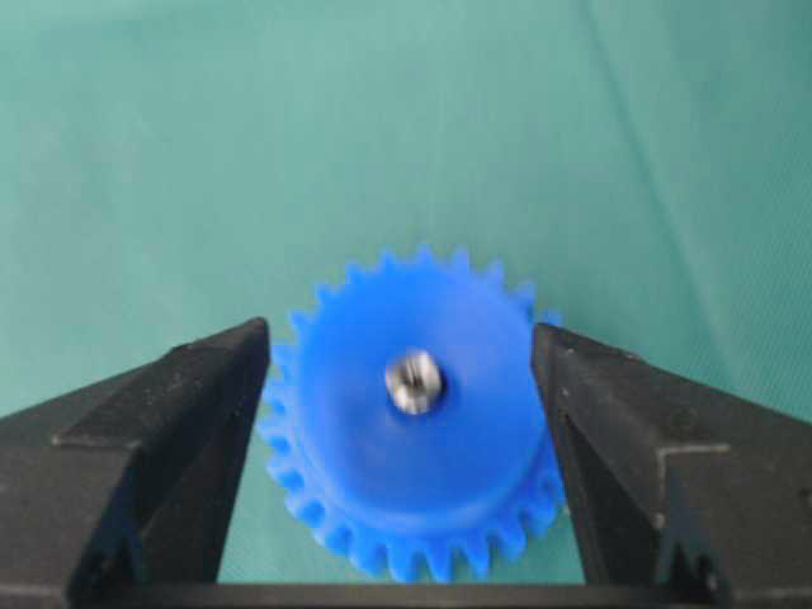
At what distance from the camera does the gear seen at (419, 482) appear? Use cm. 17.9 cm
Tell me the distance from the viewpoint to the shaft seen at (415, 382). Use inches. 7.2 in
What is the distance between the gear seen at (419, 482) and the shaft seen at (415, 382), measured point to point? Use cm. 2.2 cm
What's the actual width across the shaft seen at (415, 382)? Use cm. 1.2 cm
